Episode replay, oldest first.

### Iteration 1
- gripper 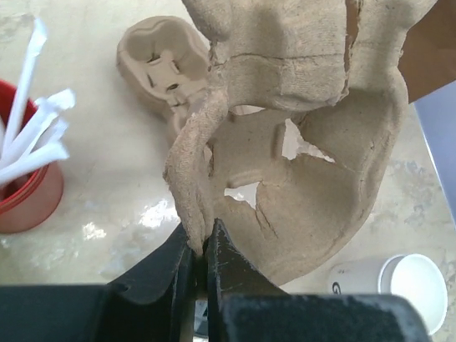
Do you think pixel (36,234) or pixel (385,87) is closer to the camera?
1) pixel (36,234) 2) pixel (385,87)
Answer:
2)
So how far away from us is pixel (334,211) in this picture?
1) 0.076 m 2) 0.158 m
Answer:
2)

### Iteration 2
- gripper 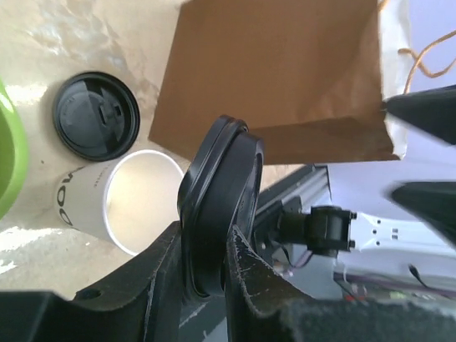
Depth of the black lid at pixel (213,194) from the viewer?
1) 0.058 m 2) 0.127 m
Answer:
2)
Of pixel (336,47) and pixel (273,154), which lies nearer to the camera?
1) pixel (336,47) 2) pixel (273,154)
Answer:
1)
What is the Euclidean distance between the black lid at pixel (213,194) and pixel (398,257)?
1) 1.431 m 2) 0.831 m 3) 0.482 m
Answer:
2)

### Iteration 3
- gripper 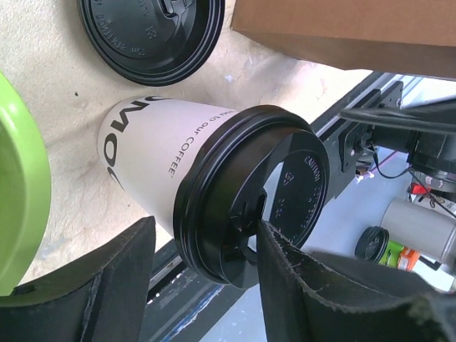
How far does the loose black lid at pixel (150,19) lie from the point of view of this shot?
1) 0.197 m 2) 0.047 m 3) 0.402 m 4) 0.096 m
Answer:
1)
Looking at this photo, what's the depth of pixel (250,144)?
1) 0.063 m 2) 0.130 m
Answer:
2)
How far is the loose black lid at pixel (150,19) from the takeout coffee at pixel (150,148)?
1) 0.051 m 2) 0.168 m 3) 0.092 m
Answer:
3)

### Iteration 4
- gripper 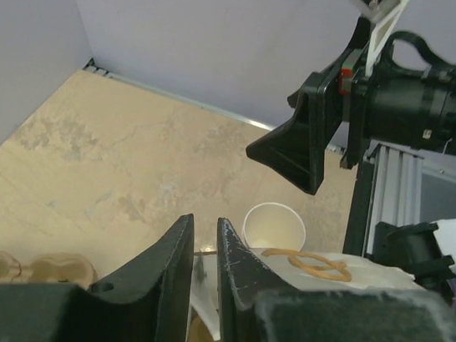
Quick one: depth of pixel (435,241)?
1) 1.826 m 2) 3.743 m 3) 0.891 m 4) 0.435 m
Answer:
4)
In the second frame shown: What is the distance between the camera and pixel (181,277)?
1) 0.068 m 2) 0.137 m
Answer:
2)
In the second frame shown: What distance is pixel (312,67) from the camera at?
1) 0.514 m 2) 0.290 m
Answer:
2)
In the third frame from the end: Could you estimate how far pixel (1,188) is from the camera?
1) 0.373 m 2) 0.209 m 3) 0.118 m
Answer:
2)
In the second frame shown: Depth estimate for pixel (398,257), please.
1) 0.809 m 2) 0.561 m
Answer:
1)
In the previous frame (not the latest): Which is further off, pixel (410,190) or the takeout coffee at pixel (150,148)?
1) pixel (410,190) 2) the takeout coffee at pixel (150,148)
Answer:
1)
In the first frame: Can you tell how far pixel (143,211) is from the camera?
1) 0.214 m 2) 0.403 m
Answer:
2)
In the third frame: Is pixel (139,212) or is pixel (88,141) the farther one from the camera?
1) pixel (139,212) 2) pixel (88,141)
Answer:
1)
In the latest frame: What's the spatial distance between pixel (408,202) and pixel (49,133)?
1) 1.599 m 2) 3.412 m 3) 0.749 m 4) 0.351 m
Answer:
3)
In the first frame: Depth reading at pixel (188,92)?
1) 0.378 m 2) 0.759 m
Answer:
1)
